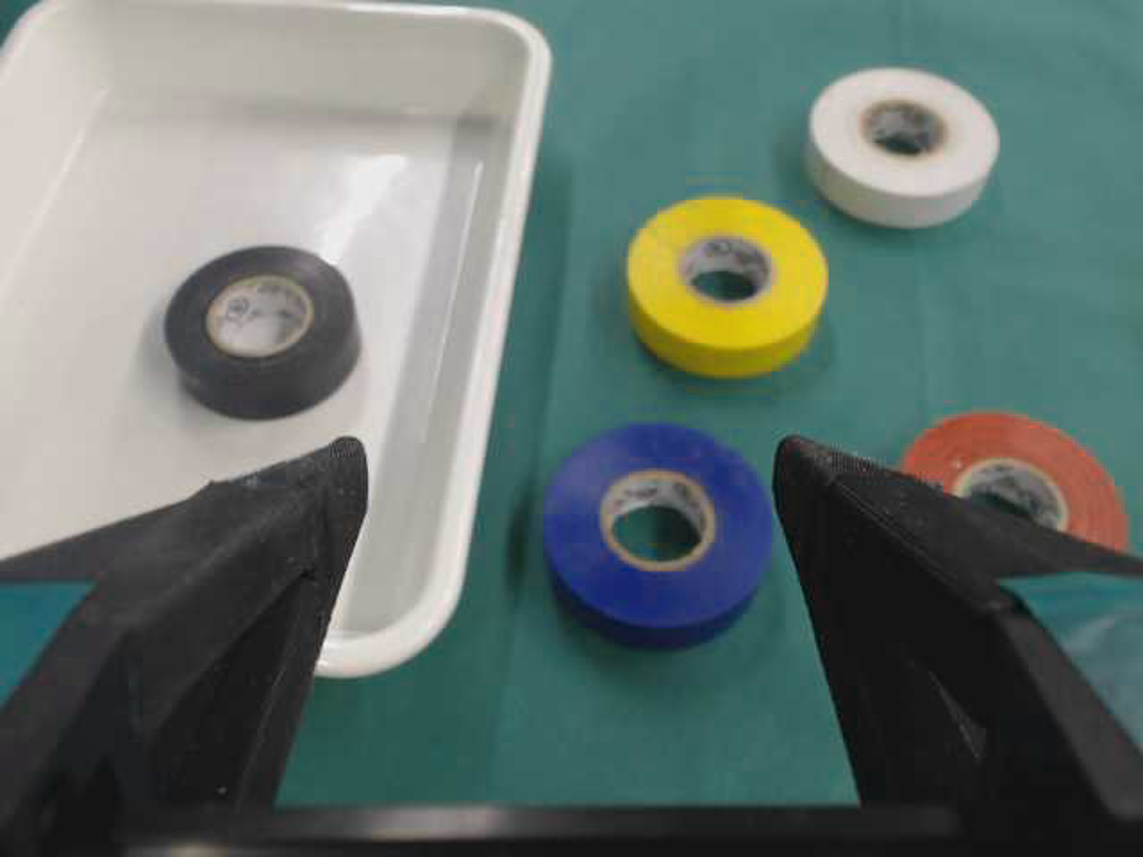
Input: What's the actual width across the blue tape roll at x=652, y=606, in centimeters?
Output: The blue tape roll at x=652, y=606: about 7 cm.
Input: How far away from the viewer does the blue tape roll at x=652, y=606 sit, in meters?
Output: The camera is 0.35 m from the blue tape roll at x=652, y=606.
